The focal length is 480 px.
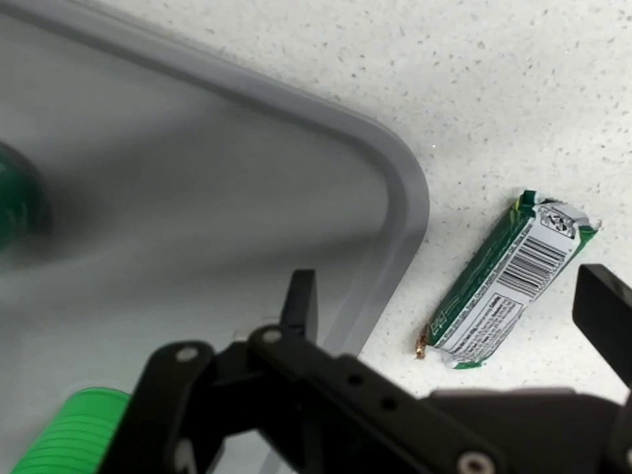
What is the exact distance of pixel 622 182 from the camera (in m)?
0.247

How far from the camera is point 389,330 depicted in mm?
311

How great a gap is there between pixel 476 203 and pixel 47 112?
0.736 feet

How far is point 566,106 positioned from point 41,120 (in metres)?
0.260

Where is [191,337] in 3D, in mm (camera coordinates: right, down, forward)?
(-80, 65, 319)

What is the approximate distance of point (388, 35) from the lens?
218 mm

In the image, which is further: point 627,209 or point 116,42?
point 627,209

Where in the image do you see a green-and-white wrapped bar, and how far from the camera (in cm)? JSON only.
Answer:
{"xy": [503, 284], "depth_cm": 25.7}

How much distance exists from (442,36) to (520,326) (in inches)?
7.45

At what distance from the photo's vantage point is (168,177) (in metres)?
0.260

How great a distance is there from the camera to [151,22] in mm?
223

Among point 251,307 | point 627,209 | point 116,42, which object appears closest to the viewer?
point 116,42

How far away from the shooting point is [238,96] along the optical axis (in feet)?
0.768

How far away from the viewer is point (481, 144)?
0.241 m

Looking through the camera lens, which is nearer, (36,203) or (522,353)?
(36,203)

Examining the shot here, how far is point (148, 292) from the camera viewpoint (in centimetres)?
30.2

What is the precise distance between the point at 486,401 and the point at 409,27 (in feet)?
0.586

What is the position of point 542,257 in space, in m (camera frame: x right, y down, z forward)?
(0.120, 0.011, 0.247)
